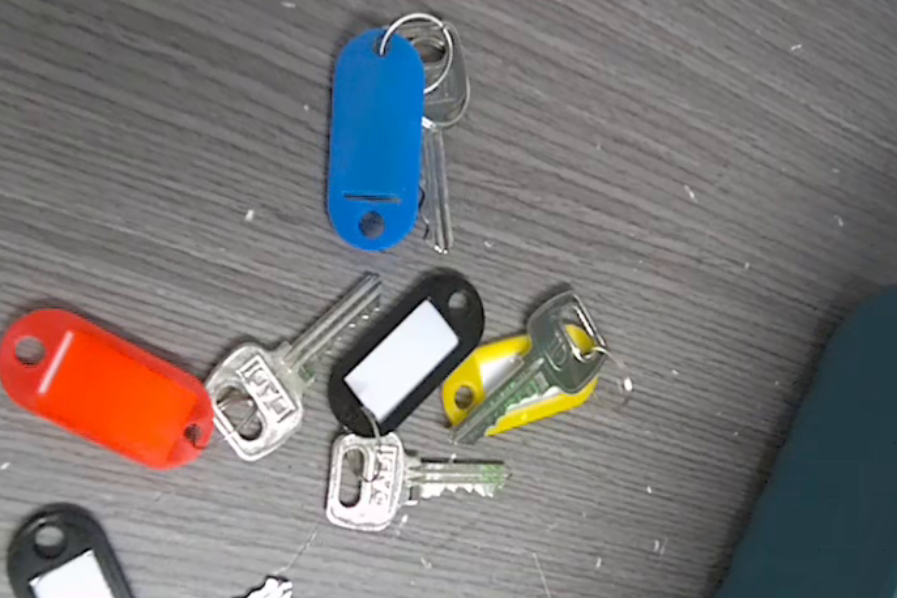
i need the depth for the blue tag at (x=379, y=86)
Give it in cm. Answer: 21.0 cm
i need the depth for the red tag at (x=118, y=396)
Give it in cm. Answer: 19.7 cm
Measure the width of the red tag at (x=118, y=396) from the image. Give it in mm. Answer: 22 mm
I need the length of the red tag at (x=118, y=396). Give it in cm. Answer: 5.0 cm
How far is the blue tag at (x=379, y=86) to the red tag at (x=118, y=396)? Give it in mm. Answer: 92 mm
